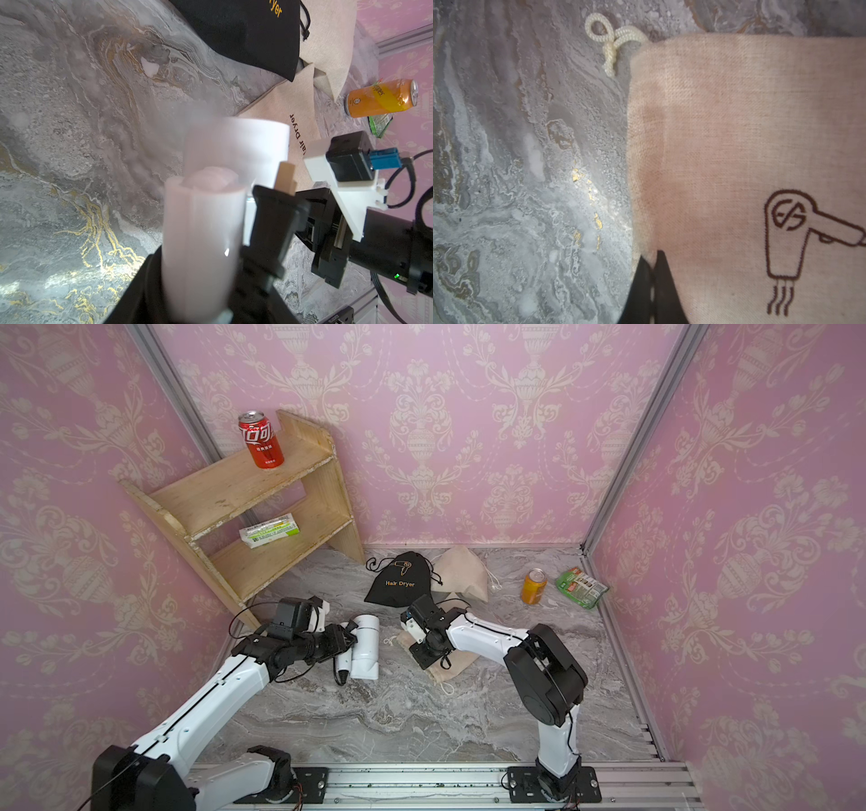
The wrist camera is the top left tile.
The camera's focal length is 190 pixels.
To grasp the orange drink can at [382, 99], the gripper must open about 68 millimeters.
